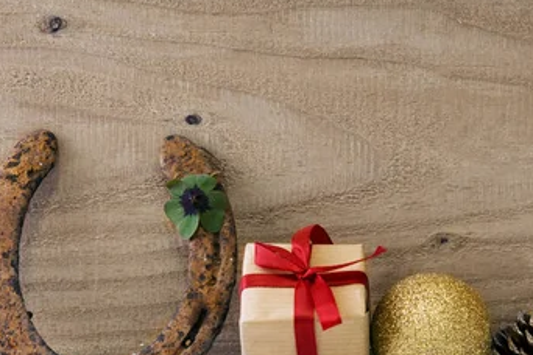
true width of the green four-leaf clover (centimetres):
3.2
